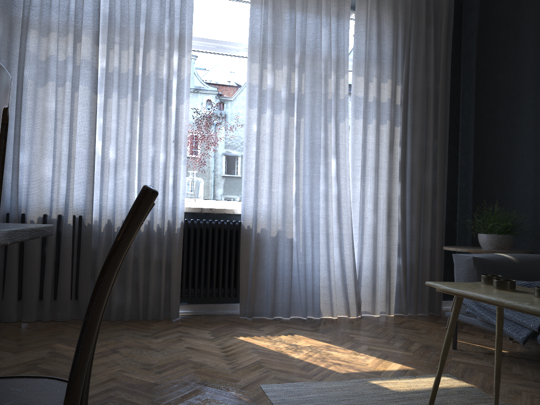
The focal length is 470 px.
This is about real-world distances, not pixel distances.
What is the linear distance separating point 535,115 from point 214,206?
8.46ft

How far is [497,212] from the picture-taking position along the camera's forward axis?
11.5 feet

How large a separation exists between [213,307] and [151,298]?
535 millimetres

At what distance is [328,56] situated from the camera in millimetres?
3750

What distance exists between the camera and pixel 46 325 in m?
3.14

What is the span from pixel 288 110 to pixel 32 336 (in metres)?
2.37

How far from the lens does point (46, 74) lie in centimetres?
325

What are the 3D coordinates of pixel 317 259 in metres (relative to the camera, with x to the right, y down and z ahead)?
(0.38, 0.39, 3.69)

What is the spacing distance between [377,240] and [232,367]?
6.26ft

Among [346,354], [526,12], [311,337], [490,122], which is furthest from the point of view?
[490,122]

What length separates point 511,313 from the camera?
234 cm

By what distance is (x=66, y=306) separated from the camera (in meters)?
3.26

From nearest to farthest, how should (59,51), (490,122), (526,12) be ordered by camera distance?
(59,51), (526,12), (490,122)

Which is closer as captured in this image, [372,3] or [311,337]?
[311,337]

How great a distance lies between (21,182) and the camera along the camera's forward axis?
3.23 m

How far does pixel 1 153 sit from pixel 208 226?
3284 mm

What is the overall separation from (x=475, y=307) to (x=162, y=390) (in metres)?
1.72

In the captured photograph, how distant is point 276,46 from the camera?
3.65 meters

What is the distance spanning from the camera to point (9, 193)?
3.21m

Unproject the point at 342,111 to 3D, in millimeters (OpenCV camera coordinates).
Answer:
(586, -796, 3779)

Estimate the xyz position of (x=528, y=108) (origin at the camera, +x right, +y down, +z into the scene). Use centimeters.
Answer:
(197, -77, 357)

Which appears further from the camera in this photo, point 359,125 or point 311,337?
point 359,125
